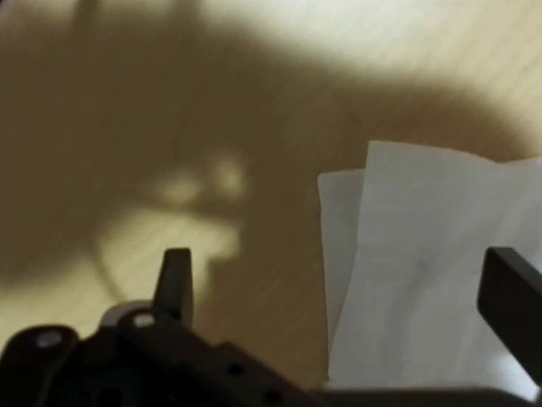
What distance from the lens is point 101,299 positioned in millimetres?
330

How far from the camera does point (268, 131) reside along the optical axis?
11.47 inches

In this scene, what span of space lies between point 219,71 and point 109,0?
0.229 feet

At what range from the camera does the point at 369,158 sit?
28.8 centimetres

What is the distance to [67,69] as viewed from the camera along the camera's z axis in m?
0.30

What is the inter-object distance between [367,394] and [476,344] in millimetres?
236

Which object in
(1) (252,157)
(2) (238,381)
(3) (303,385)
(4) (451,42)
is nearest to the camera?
(2) (238,381)

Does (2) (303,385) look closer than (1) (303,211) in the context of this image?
No

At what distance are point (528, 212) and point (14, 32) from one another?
29.4 centimetres

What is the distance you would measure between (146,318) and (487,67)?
226 mm

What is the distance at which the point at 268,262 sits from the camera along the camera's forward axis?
1.019 ft

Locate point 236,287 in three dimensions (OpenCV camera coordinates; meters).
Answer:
(-0.021, 0.050, 0.317)

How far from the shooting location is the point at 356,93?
28.1 cm

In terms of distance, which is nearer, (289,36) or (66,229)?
(289,36)

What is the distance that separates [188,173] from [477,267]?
0.548 ft

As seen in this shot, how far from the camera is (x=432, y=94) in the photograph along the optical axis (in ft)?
0.91

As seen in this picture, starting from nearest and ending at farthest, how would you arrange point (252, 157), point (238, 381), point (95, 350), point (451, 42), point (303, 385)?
point (238, 381) < point (95, 350) < point (451, 42) < point (252, 157) < point (303, 385)

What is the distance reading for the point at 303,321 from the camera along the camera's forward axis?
318 mm

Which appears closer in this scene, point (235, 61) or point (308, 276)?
point (235, 61)

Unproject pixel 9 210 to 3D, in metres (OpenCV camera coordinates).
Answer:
(-0.162, 0.004, 0.322)

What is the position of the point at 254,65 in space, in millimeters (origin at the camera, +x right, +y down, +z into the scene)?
(-9, -73, 284)

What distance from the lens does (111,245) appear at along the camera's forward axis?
319 millimetres

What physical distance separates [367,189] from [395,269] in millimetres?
48
